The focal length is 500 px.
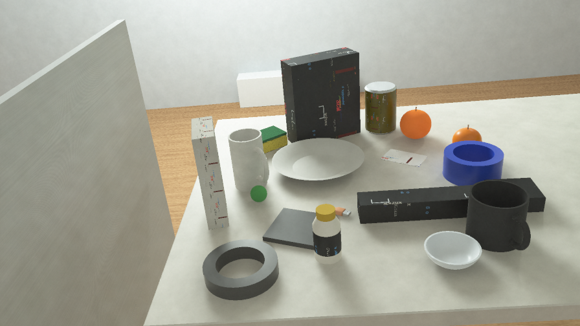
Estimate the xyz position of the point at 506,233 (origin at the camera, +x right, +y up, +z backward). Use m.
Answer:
(0.328, -0.106, -0.757)

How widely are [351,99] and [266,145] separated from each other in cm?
22.4

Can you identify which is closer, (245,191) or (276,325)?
(276,325)

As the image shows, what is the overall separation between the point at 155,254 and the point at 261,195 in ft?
1.81

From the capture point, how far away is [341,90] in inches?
44.91

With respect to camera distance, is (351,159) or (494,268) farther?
(351,159)

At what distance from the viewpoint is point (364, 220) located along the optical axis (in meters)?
0.87

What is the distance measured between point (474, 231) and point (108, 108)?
79.8 centimetres

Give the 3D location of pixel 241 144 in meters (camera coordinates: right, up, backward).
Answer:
(-0.092, 0.035, -0.953)

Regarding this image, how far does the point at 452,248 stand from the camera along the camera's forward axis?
78.4 centimetres

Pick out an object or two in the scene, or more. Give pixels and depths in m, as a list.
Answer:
- mug (497, 221): 0.751 m
- box (209, 172): 0.843 m
- bottle (327, 235): 0.757 m

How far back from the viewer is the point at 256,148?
95.5 centimetres

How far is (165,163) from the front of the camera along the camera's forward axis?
2665mm

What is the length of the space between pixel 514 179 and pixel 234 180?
53.1cm

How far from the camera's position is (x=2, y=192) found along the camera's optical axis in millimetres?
715

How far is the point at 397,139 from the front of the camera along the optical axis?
1.16m

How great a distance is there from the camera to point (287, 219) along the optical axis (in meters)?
0.89

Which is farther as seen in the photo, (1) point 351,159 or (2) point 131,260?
(2) point 131,260
